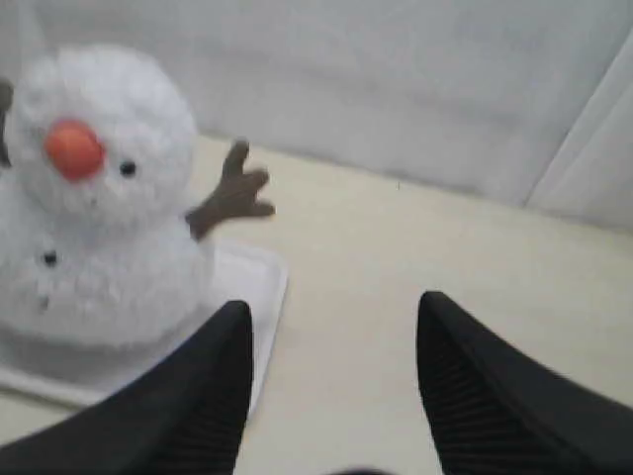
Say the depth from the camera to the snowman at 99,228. 27.3 centimeters
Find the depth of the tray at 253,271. 46.9 centimeters
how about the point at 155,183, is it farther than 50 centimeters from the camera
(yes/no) No
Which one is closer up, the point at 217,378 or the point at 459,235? The point at 217,378
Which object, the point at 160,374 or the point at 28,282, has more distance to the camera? The point at 28,282
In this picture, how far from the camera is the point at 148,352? 35.6 centimeters
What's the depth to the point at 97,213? 25.9 centimeters
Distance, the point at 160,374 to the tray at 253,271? 39.0 centimeters
